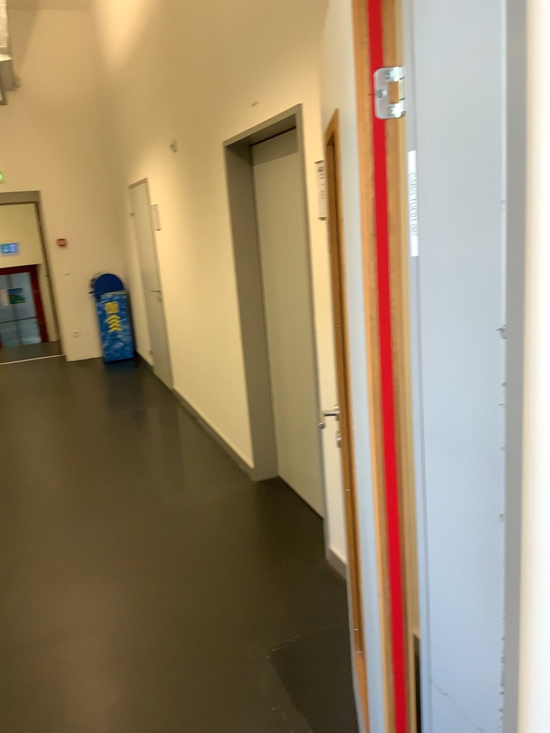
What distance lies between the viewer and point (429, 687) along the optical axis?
0.94 m

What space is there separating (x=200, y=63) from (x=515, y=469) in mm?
3482

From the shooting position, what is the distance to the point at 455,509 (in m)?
0.79

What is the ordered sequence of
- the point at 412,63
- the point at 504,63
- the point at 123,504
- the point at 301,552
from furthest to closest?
the point at 123,504, the point at 301,552, the point at 412,63, the point at 504,63

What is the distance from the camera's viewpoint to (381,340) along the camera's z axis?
908mm

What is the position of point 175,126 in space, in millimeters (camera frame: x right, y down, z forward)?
(-692, -1625, 4270)

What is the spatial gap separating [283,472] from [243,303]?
1057 millimetres

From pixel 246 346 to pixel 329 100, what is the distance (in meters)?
2.54

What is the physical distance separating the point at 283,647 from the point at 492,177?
2119 millimetres

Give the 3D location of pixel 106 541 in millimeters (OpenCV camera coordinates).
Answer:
(-877, 956, 3195)

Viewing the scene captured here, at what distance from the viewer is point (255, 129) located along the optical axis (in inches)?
113

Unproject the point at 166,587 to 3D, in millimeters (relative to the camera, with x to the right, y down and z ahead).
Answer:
(-486, 1032, 2758)

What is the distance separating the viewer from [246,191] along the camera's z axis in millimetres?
3449

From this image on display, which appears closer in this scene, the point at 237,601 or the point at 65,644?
the point at 65,644

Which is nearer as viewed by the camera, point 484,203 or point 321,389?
point 484,203

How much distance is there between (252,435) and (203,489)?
0.45 meters

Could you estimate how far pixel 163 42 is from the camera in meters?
4.33

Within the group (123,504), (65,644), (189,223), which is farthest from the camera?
(189,223)

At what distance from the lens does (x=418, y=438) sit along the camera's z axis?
2.83 feet

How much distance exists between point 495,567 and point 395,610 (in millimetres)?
312

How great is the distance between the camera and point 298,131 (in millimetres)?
2520

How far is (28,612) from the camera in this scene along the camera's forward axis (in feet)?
8.68
